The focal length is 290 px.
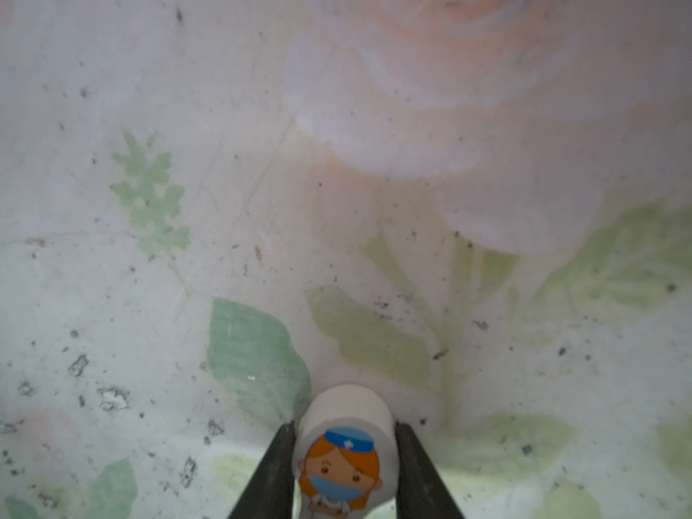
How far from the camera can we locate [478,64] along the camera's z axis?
79mm

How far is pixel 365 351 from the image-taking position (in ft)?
0.303

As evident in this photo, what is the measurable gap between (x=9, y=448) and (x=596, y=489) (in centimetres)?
21.3

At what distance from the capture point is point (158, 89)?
0.279ft

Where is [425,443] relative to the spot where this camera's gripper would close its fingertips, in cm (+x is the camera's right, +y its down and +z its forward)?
(2.8, 0.3, 0.4)

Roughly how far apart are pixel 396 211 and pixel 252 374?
0.224 feet

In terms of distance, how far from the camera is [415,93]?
3.18 inches

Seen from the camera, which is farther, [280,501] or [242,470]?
[242,470]

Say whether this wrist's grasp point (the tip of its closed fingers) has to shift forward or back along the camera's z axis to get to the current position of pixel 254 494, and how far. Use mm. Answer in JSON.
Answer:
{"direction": "back", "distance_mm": 29}

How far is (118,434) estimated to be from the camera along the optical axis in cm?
10.3

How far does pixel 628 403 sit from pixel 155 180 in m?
0.159

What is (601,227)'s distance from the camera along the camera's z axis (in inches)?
3.24

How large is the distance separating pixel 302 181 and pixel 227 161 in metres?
0.023

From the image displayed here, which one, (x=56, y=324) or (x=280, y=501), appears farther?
(x=56, y=324)

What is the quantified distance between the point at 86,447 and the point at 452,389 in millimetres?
134

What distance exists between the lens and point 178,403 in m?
0.100

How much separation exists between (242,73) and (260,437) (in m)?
0.108

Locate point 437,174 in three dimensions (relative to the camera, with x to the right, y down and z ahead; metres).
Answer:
(0.026, -0.022, 0.083)

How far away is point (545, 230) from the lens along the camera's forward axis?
0.274ft

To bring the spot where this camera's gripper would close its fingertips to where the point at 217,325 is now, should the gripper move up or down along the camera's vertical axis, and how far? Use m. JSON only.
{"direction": "up", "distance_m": 0.035}

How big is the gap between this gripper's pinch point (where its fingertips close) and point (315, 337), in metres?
0.033

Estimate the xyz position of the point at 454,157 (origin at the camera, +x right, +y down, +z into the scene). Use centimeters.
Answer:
(3.0, -2.6, 8.2)

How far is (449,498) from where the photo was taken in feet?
0.203

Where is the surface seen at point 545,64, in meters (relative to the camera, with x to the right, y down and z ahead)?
(0.052, -0.047, 0.078)
